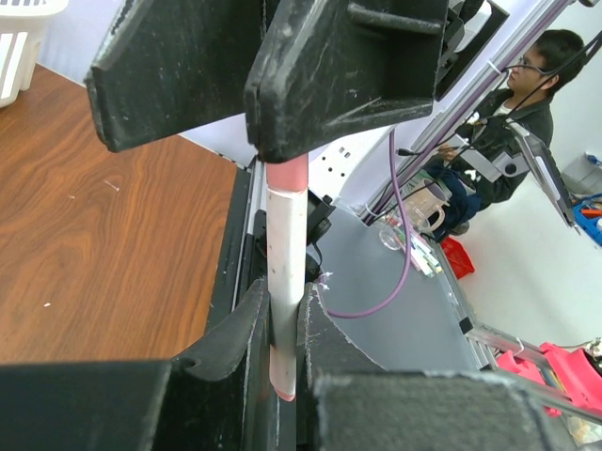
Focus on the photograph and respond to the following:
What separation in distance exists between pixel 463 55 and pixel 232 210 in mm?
419

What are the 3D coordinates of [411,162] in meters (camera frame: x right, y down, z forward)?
(0.231, -0.147, 0.812)

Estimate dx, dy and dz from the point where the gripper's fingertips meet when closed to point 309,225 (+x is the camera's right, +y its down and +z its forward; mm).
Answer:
(12, -29, 363)

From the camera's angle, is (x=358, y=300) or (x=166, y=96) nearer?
(x=166, y=96)

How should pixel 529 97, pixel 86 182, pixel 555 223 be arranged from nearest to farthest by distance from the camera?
pixel 86 182
pixel 529 97
pixel 555 223

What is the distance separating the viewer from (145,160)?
607 mm

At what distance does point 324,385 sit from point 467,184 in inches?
60.24

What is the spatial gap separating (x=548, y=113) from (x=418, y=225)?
102.9 cm

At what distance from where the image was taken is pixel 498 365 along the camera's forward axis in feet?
2.465

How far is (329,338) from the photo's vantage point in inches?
3.43

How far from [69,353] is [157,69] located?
0.364 meters

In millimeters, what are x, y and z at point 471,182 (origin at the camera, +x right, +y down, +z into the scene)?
(646, -180, 1431)

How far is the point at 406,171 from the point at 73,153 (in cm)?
63.5

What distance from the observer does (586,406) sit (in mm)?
774

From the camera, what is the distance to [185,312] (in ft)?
1.461

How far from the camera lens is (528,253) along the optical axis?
8.085ft

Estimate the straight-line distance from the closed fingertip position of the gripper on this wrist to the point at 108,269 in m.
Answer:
0.358

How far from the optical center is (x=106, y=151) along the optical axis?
0.565 m

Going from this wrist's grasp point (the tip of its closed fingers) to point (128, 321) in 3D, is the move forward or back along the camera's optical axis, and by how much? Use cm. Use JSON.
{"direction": "forward", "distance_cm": 24.7}

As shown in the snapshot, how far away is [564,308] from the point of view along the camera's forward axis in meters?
2.111

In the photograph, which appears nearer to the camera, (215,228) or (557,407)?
(557,407)

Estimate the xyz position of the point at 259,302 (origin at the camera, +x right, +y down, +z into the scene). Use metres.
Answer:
(-0.015, 0.023, 0.115)

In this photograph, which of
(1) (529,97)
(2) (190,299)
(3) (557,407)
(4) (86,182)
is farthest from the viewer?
(1) (529,97)

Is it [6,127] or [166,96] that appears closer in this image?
[166,96]

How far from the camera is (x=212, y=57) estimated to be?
85 millimetres

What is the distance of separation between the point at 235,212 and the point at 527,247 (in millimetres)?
2469

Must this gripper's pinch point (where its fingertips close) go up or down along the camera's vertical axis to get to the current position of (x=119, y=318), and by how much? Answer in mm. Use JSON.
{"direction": "down", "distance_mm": 73}
